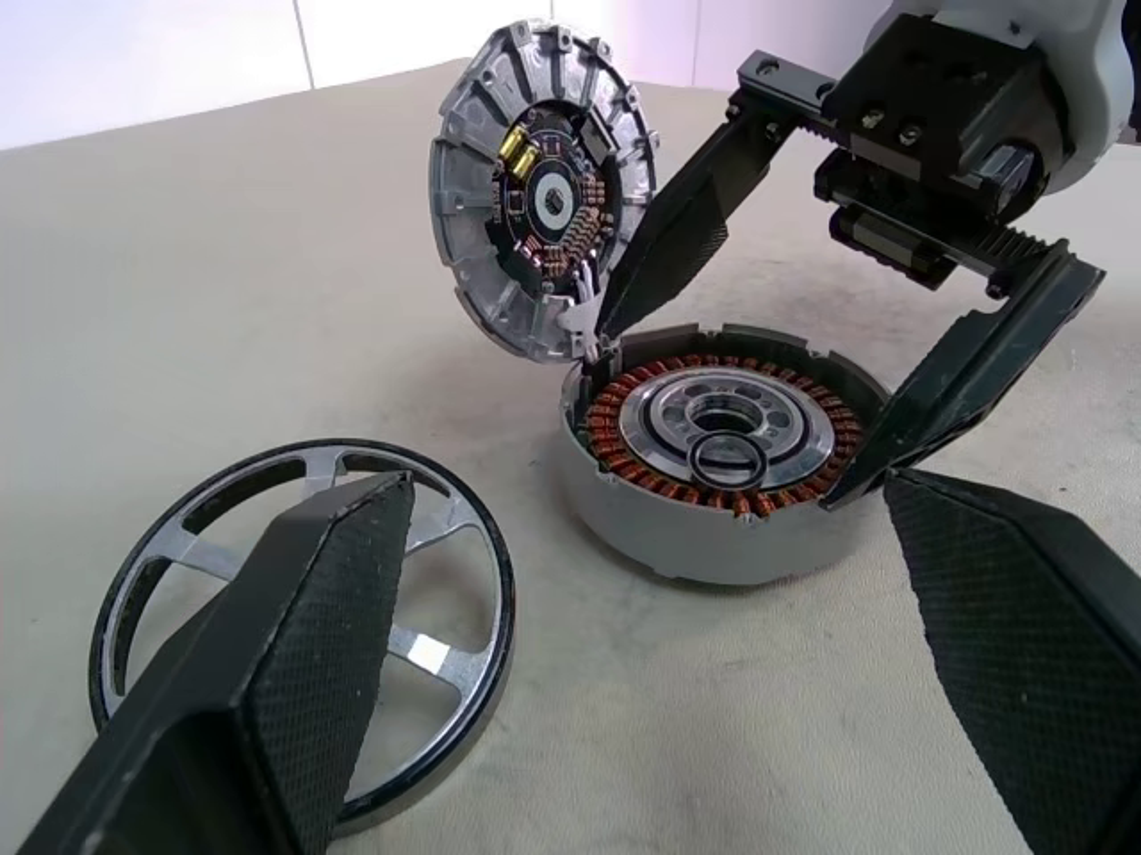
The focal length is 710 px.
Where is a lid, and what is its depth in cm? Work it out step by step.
Pixel: (544, 182)
Endpoints: (479, 327), (589, 40)
Span in the image = √((589 − 479)² + (327 − 40)²) = 307 px
True span ≈ 8.2 cm
Distance = focal length × true span ÷ span in the image = 710 × 8.2 ÷ 307 = 19.0 cm
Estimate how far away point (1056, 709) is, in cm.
6.7
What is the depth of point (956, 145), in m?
0.143
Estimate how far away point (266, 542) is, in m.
0.073
